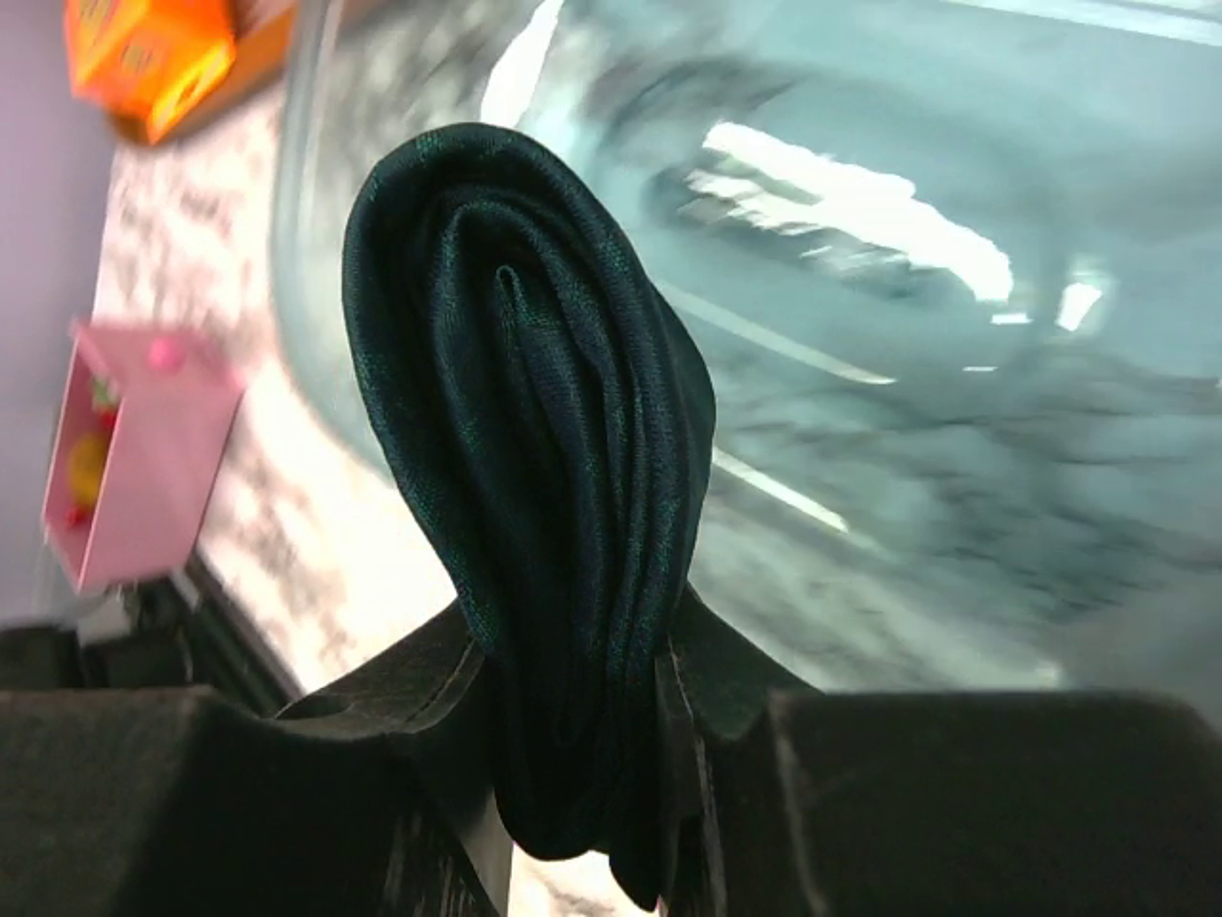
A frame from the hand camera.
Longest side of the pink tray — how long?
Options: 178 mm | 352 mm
178 mm
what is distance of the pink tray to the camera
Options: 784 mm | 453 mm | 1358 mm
453 mm
